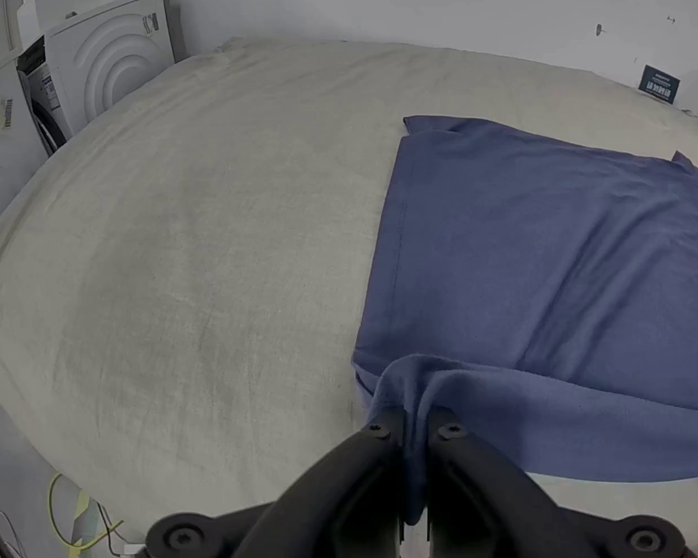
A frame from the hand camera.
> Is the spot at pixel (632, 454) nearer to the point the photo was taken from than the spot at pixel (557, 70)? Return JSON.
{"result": true}
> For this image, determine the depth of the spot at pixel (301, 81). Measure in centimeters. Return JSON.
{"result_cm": 54.0}
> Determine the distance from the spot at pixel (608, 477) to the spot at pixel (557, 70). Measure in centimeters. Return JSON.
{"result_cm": 101.5}
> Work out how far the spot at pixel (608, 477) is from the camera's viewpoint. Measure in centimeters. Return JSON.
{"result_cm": 12.2}
